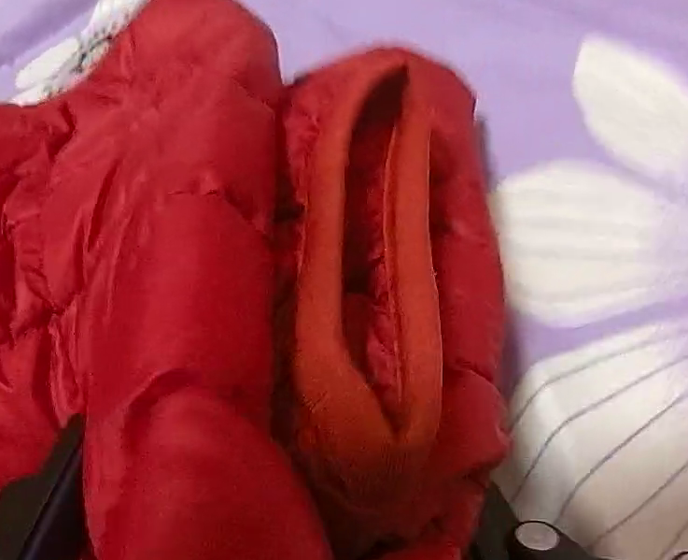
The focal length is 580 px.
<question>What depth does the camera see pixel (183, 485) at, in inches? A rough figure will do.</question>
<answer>3 in, roughly.</answer>
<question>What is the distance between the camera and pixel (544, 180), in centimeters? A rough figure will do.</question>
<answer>Estimated at 17 cm.</answer>
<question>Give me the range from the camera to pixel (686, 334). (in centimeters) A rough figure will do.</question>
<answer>13 cm.</answer>
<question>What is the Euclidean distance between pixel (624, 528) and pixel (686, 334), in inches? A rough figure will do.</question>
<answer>That's roughly 2 in.</answer>
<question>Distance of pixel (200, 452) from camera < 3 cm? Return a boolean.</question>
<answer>False</answer>
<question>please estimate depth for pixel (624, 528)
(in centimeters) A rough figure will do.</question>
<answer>Maybe 11 cm.</answer>
